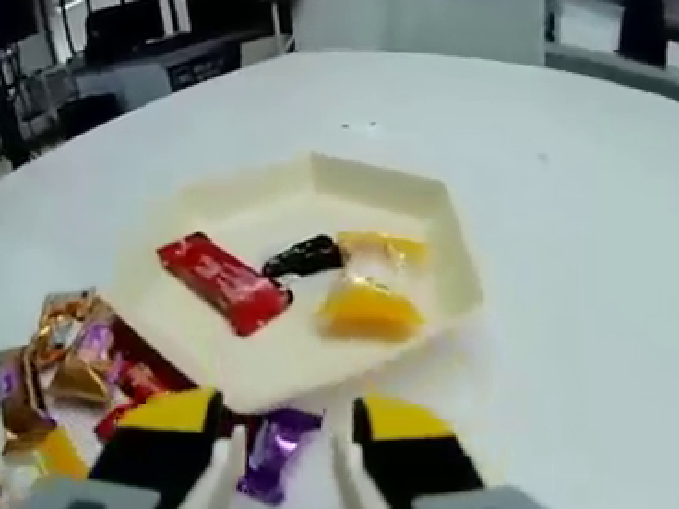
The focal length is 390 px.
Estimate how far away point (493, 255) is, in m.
0.228
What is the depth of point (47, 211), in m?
0.379
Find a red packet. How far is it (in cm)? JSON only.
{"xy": [233, 288], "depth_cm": 20.8}
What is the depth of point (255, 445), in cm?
13.8
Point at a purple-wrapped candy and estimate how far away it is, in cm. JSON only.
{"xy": [286, 428], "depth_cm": 14.1}
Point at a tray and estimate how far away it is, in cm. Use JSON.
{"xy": [257, 211], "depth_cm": 30.2}
